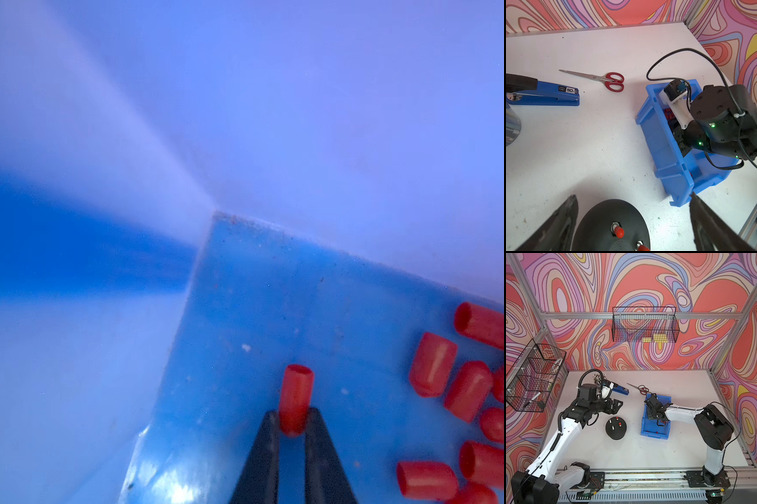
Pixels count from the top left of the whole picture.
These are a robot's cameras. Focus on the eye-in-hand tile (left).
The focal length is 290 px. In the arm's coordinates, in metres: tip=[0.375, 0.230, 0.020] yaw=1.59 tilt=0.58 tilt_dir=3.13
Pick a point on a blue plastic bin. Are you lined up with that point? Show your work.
Blue plastic bin: at (275, 292)
Spot straight below the gripper: (296, 423)
Gap right in the image ≈ -0.008 m
Gap up in the image ≈ 0.039 m
Image right, in the arm's axes = (cos(yaw), sin(yaw)) = (cos(1.59), sin(1.59)) = (-0.019, 1.000)
Image up, in the arm's axes = (-sin(yaw), cos(yaw)) = (-1.000, -0.019)
Move = gap right * image right + gap up * image up = -0.008 * (-0.019, 1.000) + 0.039 * (-1.000, -0.019) = (-0.039, -0.009) m
New position = tip + move = (0.375, 0.230) + (-0.039, -0.009) = (0.336, 0.221) m
Length of the move = sqrt((-0.039)^2 + (-0.009)^2) = 0.040 m
Lined up (within 0.02 m)? 0.040 >= 0.02, so no
